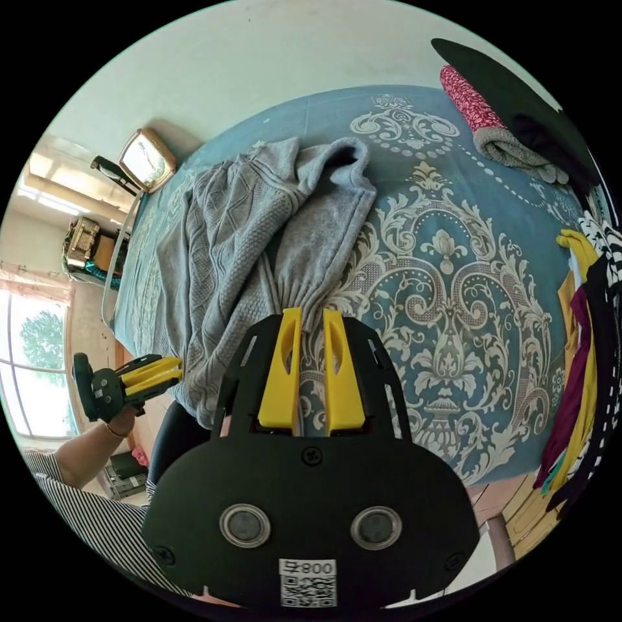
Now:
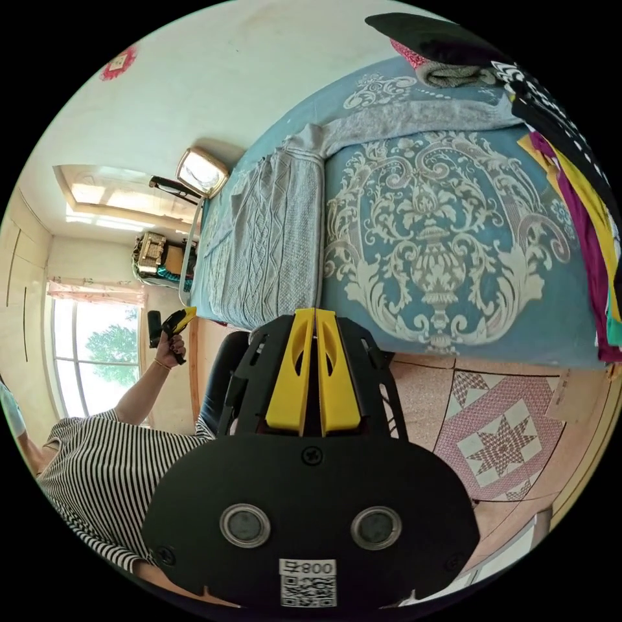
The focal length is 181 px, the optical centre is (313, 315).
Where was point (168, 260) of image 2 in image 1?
[98, 253]
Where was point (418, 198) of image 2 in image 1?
[442, 353]
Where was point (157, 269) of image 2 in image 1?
[85, 264]
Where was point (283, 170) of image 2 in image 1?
[243, 194]
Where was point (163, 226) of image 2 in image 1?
[98, 213]
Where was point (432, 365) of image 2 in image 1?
hidden
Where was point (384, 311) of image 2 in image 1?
hidden
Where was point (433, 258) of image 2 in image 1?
[433, 436]
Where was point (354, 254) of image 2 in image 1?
hidden
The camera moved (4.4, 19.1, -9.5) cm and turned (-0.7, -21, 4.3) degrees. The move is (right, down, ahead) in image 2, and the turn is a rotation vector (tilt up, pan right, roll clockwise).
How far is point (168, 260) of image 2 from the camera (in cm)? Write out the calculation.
Match in image 1: (98, 253)
Lens distortion: too large to triangulate
Depth ≈ 184.2 cm
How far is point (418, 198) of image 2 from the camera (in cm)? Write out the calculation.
Match in image 1: (442, 353)
Lens distortion: too large to triangulate
Depth ≈ 19.7 cm
